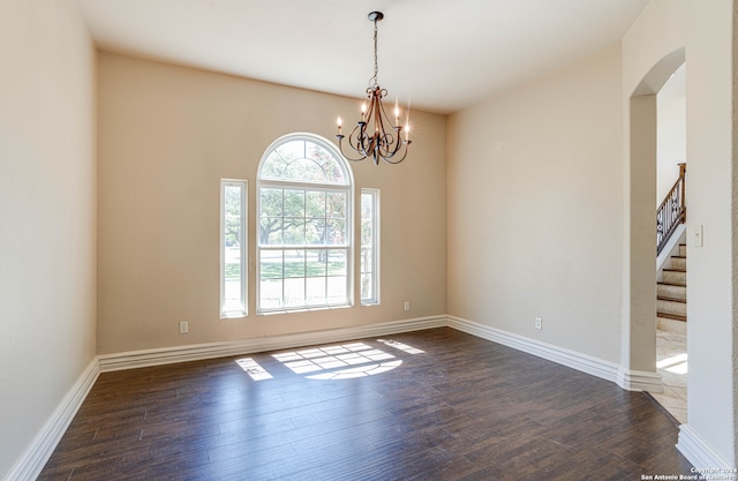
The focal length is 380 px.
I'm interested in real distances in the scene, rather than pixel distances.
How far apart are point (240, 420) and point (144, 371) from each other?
1552 mm

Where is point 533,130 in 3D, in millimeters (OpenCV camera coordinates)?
(1830, -1220, 4230)

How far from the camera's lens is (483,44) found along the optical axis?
3.44 m

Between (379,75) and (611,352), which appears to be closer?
(611,352)

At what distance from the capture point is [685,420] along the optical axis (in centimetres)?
264

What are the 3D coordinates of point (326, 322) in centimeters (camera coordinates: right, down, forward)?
(-52, 101, 468)

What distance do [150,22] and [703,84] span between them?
389cm

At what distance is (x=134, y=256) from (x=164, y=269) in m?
0.29

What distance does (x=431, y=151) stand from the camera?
5.43 metres

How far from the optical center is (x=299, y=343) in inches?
177

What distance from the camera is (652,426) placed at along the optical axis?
2576mm

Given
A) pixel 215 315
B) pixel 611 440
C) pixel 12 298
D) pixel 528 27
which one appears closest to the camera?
pixel 12 298

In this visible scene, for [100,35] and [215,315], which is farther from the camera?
[215,315]

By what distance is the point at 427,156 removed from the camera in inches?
212

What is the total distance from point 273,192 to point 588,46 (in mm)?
3475

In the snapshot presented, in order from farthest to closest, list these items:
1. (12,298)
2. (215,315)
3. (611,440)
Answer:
(215,315) > (611,440) > (12,298)

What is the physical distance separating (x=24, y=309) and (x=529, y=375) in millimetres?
3778

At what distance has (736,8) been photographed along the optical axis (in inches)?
74.4

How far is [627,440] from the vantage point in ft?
7.88

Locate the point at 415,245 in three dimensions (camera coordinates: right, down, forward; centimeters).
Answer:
(65, 6, 532)

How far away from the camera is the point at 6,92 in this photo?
1781mm

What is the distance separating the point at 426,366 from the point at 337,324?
4.46 feet

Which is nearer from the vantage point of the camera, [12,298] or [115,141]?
[12,298]
